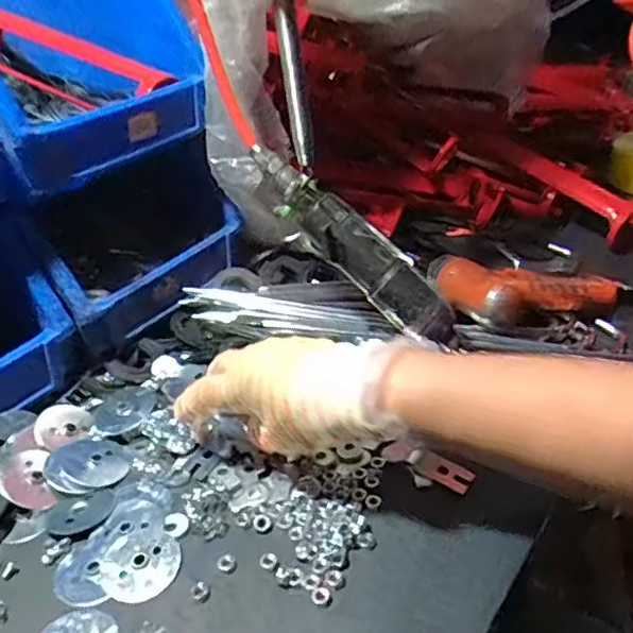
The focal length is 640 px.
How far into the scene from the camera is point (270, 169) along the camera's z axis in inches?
19.47

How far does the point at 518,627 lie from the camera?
0.560m

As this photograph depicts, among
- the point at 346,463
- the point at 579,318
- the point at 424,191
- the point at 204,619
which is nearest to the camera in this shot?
the point at 204,619

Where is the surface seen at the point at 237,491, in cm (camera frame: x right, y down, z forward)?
(-5.3, 11.6, 42.5)

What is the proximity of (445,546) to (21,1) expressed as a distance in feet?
2.117

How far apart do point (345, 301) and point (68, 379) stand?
0.241 metres

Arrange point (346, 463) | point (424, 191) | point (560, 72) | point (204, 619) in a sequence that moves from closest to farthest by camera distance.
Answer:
point (204, 619)
point (346, 463)
point (424, 191)
point (560, 72)

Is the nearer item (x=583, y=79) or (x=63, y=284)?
(x=63, y=284)

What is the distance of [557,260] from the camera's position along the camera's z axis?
0.669m

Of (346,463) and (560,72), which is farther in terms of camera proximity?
(560,72)

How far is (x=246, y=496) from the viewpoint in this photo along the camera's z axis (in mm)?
420

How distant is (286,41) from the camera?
445mm

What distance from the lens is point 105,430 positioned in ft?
1.560

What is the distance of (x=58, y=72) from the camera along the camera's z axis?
65.8 centimetres

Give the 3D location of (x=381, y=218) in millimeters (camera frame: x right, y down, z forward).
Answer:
(71, -107, 691)

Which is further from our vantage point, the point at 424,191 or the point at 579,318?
the point at 424,191

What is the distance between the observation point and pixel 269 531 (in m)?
0.398

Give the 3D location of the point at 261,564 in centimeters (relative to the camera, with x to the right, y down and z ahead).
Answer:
(-3.2, 14.7, 37.7)

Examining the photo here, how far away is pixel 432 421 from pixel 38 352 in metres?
0.298

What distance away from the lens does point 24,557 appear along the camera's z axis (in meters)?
0.392

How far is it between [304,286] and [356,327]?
3.73 inches

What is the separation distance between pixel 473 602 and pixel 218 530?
15.8 centimetres

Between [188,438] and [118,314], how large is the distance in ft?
0.427
